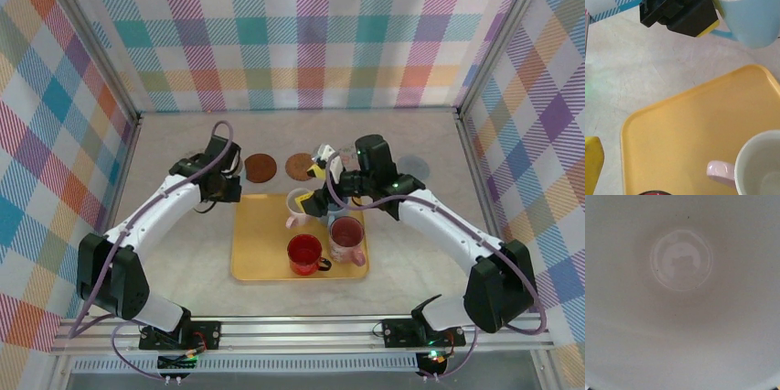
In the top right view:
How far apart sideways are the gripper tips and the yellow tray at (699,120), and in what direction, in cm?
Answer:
Left: 1.5 centimetres.
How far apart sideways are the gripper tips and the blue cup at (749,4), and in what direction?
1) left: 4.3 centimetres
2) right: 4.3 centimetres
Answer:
2
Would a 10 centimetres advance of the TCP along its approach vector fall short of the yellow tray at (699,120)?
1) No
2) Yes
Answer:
2
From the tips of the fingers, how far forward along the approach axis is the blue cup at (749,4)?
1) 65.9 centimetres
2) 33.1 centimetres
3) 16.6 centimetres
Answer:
3
